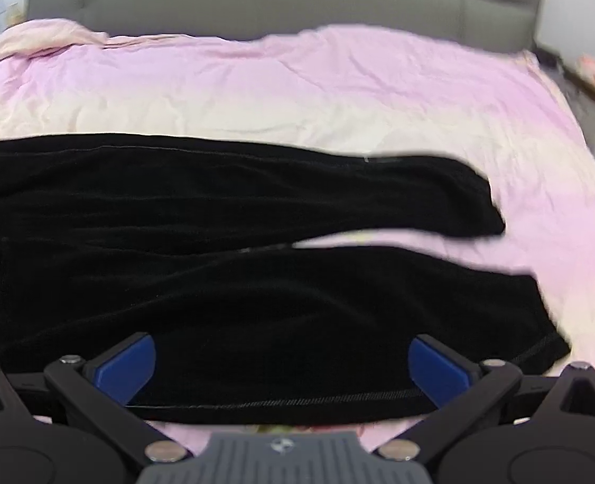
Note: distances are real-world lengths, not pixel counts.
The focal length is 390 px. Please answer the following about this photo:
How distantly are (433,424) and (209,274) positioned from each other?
11.35 inches

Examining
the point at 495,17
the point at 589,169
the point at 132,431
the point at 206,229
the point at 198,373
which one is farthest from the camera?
the point at 495,17

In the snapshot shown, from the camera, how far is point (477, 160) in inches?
21.50

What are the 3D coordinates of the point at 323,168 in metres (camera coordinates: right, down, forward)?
(0.031, -0.089, 0.475)

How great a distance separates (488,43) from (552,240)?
0.99m

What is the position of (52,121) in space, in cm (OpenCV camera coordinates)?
(-43.5, -21.5, 58.3)

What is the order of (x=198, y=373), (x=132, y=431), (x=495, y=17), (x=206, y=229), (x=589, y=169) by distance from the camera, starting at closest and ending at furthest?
(x=132, y=431) < (x=198, y=373) < (x=206, y=229) < (x=589, y=169) < (x=495, y=17)

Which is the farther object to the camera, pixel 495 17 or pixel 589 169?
pixel 495 17

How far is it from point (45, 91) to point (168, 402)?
0.75 meters

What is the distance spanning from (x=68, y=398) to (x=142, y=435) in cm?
2.3

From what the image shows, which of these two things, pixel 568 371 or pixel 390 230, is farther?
pixel 390 230

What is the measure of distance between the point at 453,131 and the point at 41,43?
3.437 ft

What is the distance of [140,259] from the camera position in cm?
35.8

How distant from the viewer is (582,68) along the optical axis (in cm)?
109.7

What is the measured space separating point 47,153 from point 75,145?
0.05m

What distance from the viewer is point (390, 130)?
600mm

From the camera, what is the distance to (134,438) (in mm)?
60

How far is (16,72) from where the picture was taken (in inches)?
29.87

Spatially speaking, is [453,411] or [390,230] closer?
[453,411]

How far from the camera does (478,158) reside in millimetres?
549

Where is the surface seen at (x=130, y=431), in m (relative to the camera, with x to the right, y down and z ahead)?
(-0.030, 0.034, 0.062)

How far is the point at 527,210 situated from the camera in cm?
47.0

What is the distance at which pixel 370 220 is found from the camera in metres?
0.42
